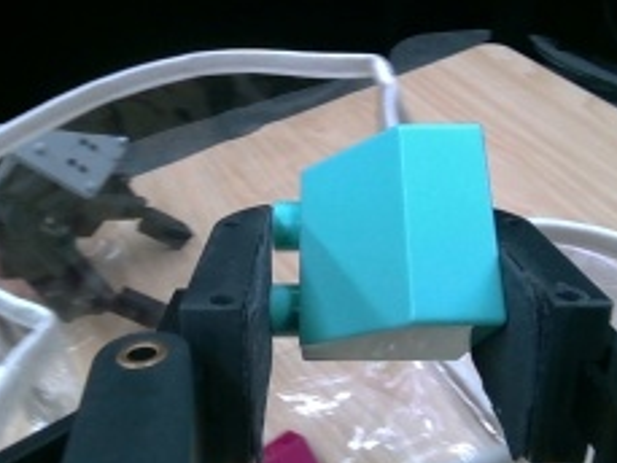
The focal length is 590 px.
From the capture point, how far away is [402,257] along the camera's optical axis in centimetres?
8.2

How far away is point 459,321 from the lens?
0.08 metres

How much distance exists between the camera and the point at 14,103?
4.150ft

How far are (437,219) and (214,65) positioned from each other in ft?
0.65

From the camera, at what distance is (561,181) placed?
0.48 metres

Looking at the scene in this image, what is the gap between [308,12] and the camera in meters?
1.41

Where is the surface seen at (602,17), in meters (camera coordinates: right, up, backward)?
(0.759, 0.554, -1.475)

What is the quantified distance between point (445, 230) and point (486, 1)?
68.13 inches

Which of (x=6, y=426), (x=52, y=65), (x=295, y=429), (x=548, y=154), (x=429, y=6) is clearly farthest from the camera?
(x=429, y=6)

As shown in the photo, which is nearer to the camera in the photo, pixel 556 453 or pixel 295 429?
pixel 556 453

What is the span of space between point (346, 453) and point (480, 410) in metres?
0.08

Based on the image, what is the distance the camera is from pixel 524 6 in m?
1.54

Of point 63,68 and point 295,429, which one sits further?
point 63,68

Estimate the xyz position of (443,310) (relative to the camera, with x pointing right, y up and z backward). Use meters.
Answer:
(0.018, -0.011, -0.080)

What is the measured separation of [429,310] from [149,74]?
0.694 feet

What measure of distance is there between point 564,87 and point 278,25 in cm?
95.5

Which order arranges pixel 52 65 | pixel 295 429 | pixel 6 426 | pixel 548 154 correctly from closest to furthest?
pixel 6 426, pixel 295 429, pixel 548 154, pixel 52 65

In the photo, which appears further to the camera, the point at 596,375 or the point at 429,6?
the point at 429,6

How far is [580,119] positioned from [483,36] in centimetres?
124.2

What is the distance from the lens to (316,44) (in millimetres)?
1479

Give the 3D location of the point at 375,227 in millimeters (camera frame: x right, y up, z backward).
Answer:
(10, 1, -86)

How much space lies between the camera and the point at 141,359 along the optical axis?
0.226 feet

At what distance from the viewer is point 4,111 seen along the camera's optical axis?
4.164 ft
